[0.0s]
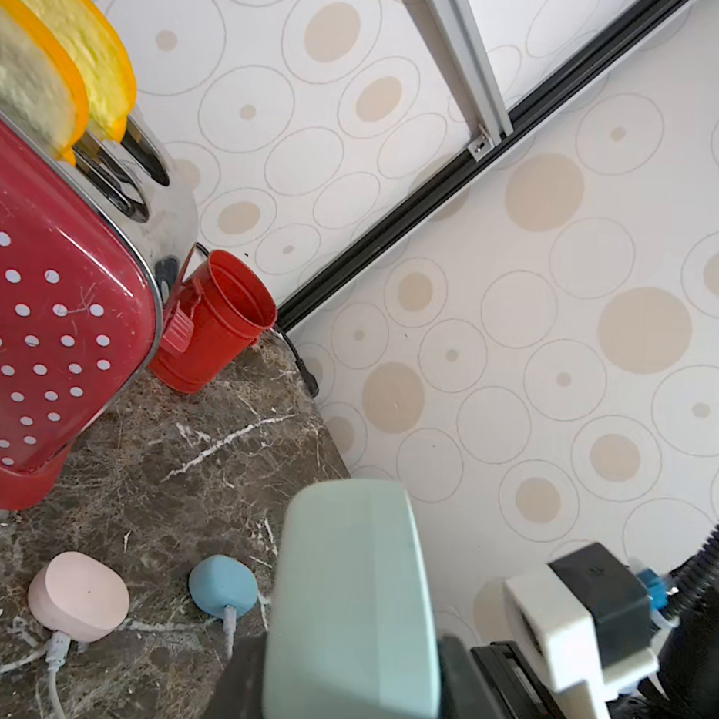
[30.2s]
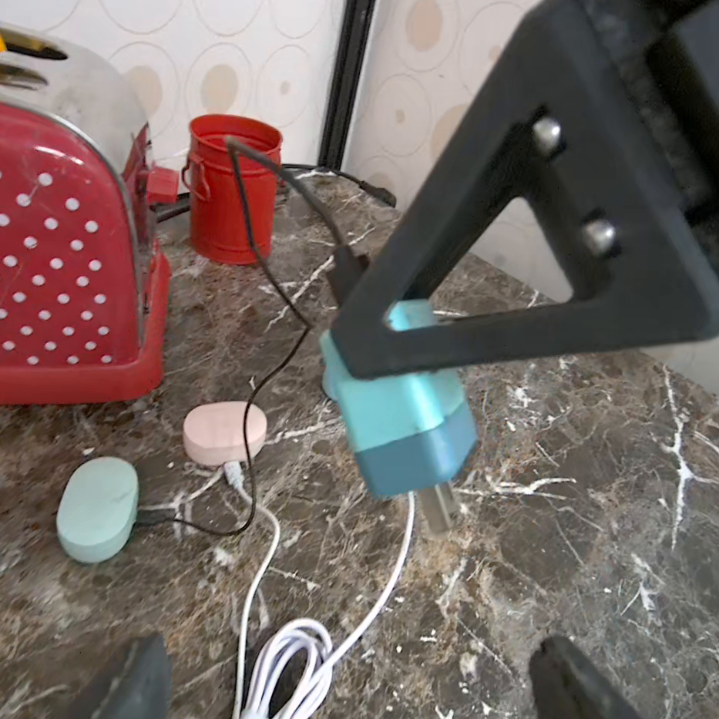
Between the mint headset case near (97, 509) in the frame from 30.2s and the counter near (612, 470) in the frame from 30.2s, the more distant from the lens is the counter.
